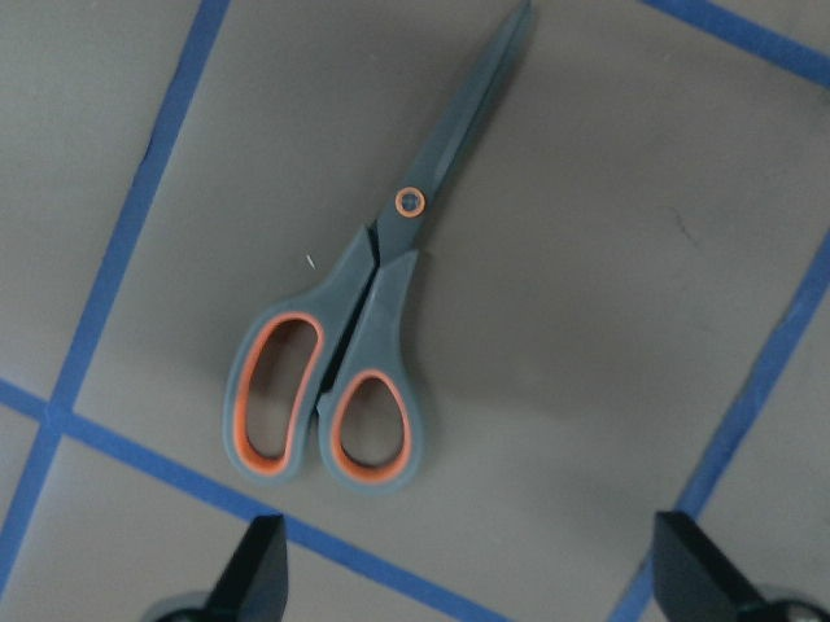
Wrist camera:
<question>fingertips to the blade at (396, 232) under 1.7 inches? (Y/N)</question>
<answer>N</answer>
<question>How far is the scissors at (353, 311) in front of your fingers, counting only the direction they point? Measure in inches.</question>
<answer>Close to 2.7 inches.</answer>
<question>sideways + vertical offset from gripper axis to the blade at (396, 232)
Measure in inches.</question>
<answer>To center the blade at (396, 232) on the tool axis, the gripper moves 0.8 inches left and 3.2 inches up.</answer>
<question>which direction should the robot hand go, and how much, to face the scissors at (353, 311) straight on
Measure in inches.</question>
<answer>1.4 inches left and 2.0 inches up, then it's aligned.</answer>
